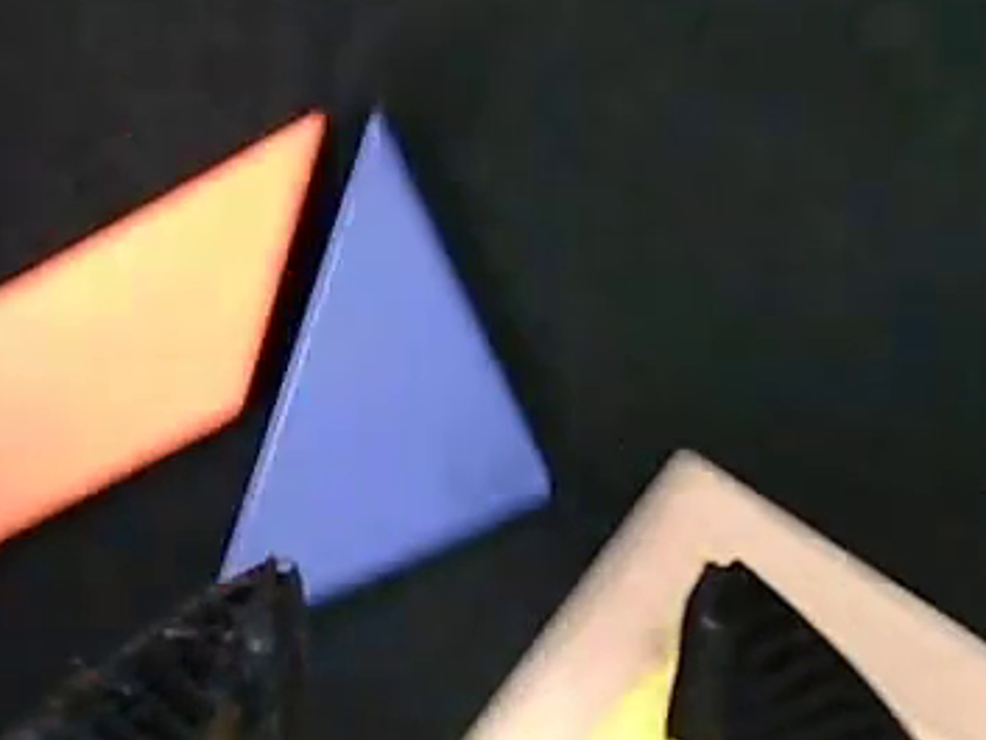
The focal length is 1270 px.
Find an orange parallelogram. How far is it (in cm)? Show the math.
Position in the image: (104, 358)
Edge pixels: (57, 254), (169, 454)
Size in pixels = √((169 - 57)² + (454 - 254)²) = 229 px
Physical size ≈ 2.8 cm
Distance from the camera = focal length · physical size / size in pixels = 1270 · 2.8 / 229 = 15.5 cm
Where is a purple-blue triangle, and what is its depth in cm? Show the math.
Position in the image: (395, 456)
Edge pixels: (298, 343), (521, 416)
Size in pixels = √((521 - 298)² + (416 - 343)²) = 235 px
Physical size ≈ 2.9 cm
Distance from the camera = focal length · physical size / size in pixels = 1270 · 2.9 / 235 = 15.7 cm
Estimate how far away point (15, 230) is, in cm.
15.3
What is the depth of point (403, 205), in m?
0.151
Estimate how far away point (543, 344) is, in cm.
15.5
